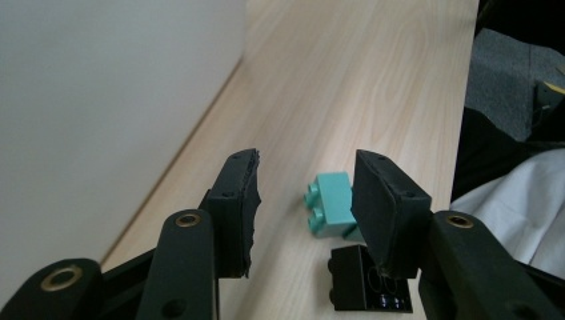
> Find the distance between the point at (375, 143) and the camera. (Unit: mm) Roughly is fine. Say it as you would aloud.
Two hundred twenty-seven millimetres.
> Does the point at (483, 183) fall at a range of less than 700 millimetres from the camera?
Yes.
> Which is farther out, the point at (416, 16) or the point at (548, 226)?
The point at (416, 16).
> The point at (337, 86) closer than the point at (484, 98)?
Yes.
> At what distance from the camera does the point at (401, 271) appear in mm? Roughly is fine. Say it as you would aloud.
Seventy-seven millimetres.
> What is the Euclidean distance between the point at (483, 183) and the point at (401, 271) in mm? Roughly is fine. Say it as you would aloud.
Two hundred sixty-four millimetres.
